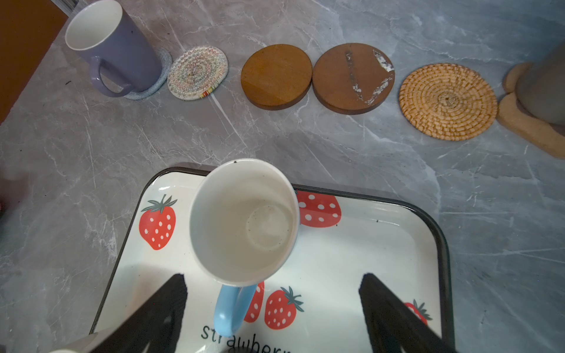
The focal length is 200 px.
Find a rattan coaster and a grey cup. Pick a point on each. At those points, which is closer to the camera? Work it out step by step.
Rattan coaster: at (448, 99), depth ≈ 25.1 cm
Grey cup: at (95, 25), depth ≈ 29.6 cm
Comparison: 25.1 < 29.6
Closer: rattan coaster
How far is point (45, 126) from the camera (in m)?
0.358
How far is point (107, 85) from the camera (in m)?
0.366
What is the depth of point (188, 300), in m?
0.227
